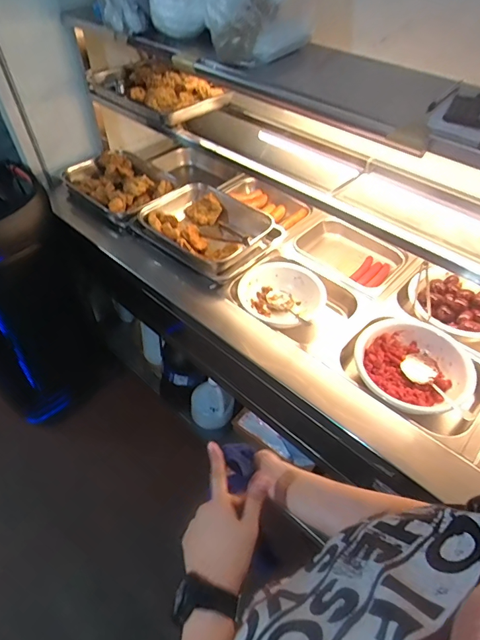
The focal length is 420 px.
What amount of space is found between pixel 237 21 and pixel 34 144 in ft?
2.649

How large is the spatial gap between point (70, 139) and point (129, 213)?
0.463m

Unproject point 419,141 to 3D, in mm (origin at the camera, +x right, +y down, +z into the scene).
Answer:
(289, -287, 676)

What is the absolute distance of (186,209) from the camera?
133.6 cm

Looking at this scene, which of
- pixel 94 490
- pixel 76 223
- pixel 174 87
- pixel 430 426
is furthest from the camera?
pixel 94 490

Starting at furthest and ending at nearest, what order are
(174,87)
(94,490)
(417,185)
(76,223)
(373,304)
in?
1. (94,490)
2. (76,223)
3. (174,87)
4. (373,304)
5. (417,185)

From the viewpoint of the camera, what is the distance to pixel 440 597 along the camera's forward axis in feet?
0.852

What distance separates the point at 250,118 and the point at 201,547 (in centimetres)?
114.6

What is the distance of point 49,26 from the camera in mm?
1172

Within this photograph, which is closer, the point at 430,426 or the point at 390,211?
the point at 430,426

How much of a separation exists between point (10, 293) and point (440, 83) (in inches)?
63.38

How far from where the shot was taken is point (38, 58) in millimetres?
1228

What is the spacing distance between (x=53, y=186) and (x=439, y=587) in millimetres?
1517

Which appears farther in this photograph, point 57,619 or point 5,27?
point 57,619

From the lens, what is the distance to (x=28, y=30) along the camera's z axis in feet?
3.839

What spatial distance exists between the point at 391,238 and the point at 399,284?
31.5 cm

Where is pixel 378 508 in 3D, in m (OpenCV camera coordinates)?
(0.169, 0.230, 0.511)

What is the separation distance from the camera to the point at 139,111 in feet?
3.864

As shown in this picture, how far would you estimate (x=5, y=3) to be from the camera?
43.87 inches

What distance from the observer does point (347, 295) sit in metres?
1.103

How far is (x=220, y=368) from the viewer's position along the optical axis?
45.27 inches

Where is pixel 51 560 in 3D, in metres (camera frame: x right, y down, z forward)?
(-0.619, 0.791, 1.381)
